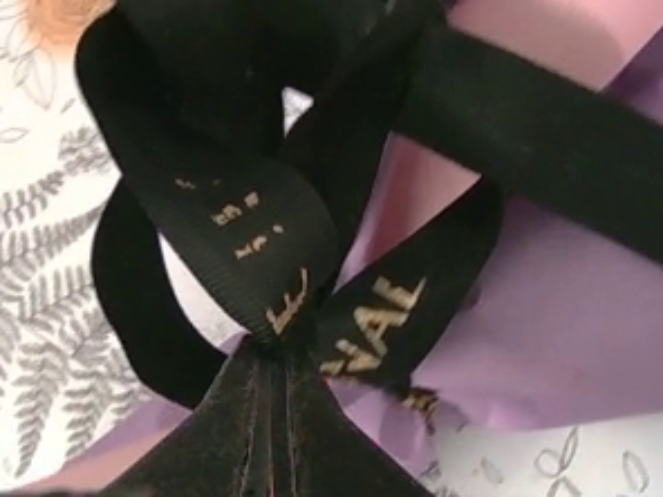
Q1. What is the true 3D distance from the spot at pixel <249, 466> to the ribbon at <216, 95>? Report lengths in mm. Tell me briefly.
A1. 75 mm

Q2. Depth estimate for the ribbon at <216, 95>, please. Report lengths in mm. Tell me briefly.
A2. 147 mm, roughly.

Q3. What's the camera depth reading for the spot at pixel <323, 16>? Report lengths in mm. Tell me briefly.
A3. Maybe 147 mm.

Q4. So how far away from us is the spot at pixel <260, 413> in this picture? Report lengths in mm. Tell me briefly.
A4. Roughly 108 mm.

